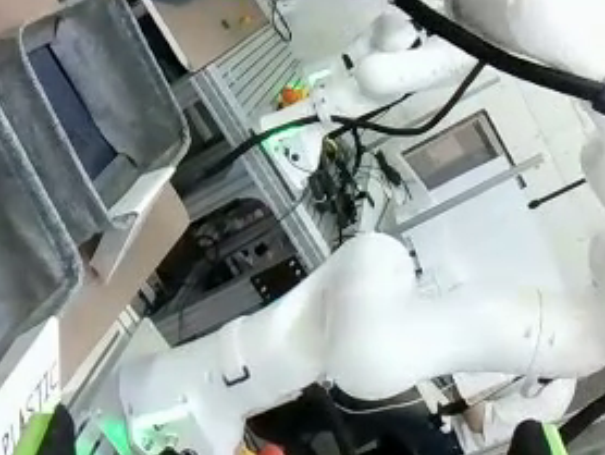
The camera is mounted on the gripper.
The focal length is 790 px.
Check which of the spot at (x=551, y=142) and the spot at (x=390, y=247) is farther from the camera. The spot at (x=551, y=142).
Relative to the spot at (x=495, y=227), how far back does the spot at (x=212, y=242) sit? No need to be exact. 0.7 m.
the camera and the spot at (x=253, y=9) more than 1 m apart? Yes or no? Yes.
which is nearer, the spot at (x=233, y=275) or the spot at (x=503, y=242) The spot at (x=503, y=242).
How far are the spot at (x=212, y=242) and the spot at (x=503, y=242) from each other? No need to be exact. 1.0 m.
Distance between the spot at (x=253, y=9) and the spot at (x=390, y=247) please
No need to be exact. 1.7 m.
